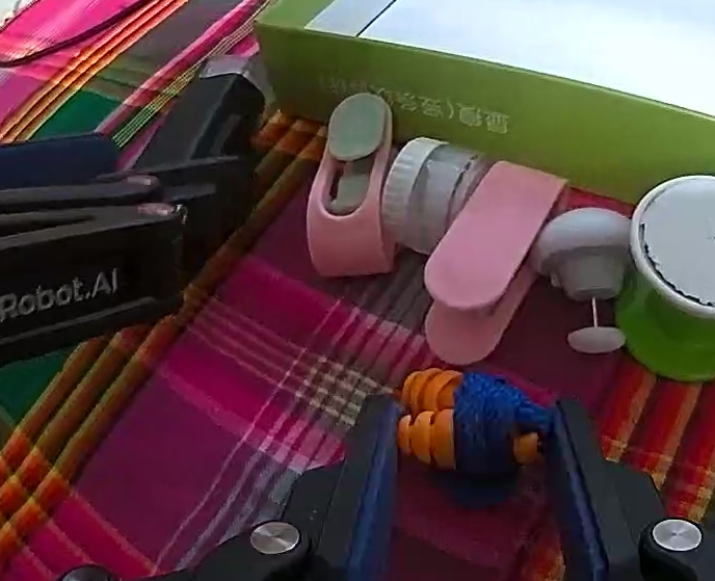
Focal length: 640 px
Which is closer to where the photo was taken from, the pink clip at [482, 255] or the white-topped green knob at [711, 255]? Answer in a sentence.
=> The white-topped green knob sits closer.
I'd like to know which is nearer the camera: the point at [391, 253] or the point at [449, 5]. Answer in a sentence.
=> The point at [391, 253] is nearer the lens.
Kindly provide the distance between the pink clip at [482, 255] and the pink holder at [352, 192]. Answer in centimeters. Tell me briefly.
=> About 4 centimeters, straight-line.
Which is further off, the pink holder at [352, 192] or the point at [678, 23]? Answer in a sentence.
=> The farther one is the point at [678, 23].
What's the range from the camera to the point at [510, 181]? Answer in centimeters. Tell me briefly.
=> Close to 14 centimeters.
